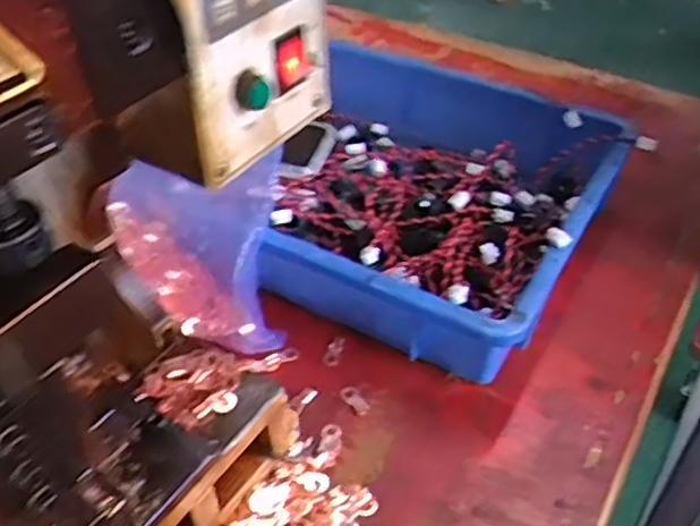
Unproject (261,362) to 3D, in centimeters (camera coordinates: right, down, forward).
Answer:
(-6.5, 7.3, 53.2)

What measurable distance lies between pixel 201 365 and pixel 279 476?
8.6 centimetres

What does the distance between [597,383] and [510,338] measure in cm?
9.8

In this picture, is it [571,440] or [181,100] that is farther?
[571,440]

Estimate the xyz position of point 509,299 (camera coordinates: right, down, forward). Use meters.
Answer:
(0.113, 0.026, 0.514)

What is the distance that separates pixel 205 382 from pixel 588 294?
0.300 metres

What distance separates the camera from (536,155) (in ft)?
2.177

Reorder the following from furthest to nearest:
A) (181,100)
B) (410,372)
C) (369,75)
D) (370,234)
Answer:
(369,75) → (370,234) → (410,372) → (181,100)

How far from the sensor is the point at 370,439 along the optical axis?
0.474 m

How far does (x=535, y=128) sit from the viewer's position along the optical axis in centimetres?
63.9

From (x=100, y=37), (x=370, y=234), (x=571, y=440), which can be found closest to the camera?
(x=100, y=37)

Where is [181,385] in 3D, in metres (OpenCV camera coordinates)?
(-0.100, 0.073, 0.429)

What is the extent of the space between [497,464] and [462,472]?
0.94 inches

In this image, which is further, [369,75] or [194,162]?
[369,75]

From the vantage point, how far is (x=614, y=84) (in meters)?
0.768

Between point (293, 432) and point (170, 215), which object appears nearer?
point (293, 432)

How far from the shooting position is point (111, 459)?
37.9 cm

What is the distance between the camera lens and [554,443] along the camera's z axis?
0.465 m

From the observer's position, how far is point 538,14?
7.557 feet

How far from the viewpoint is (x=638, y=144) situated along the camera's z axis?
0.574 m

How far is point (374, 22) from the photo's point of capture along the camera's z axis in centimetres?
95.2

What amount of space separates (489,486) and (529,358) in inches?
4.23

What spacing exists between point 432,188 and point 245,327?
0.201m
